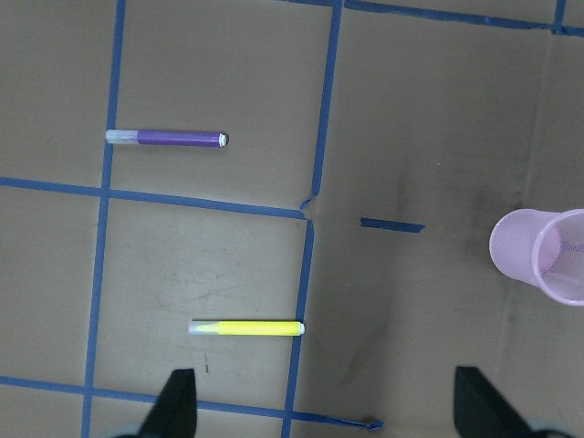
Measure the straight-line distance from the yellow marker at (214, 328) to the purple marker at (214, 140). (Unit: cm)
approx. 21.4 cm

